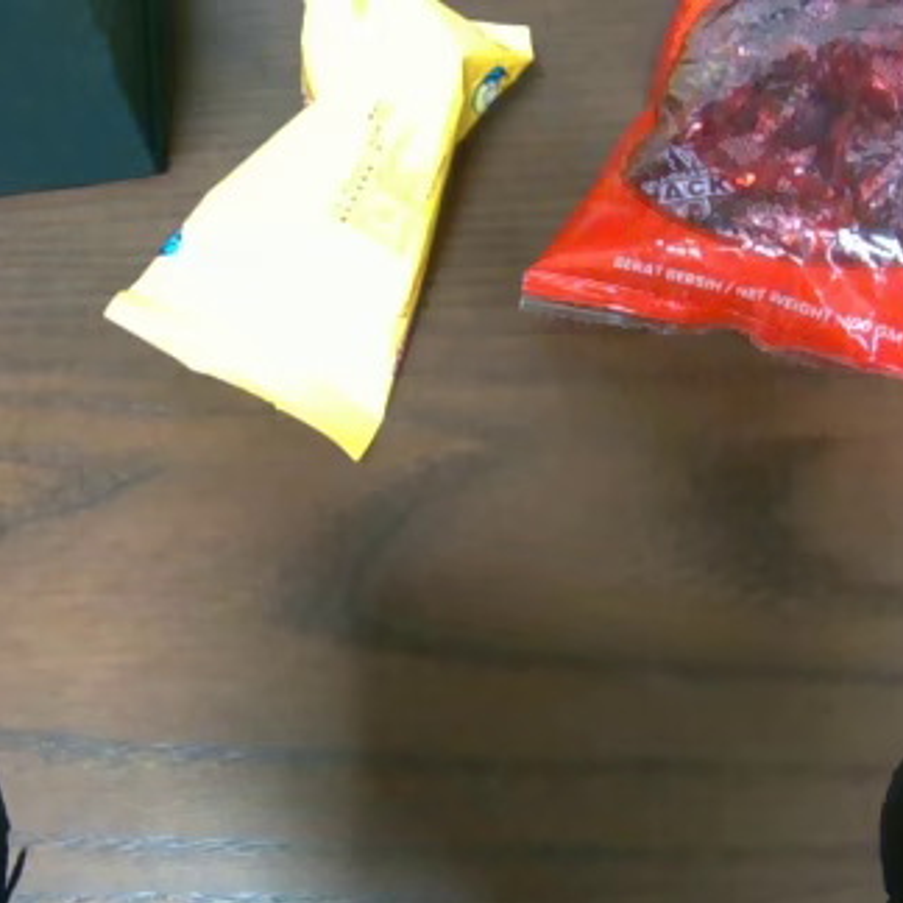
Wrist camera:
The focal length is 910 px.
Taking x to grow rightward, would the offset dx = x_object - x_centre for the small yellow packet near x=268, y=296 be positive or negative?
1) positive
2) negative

2) negative

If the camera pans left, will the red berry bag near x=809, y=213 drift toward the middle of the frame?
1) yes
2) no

2) no

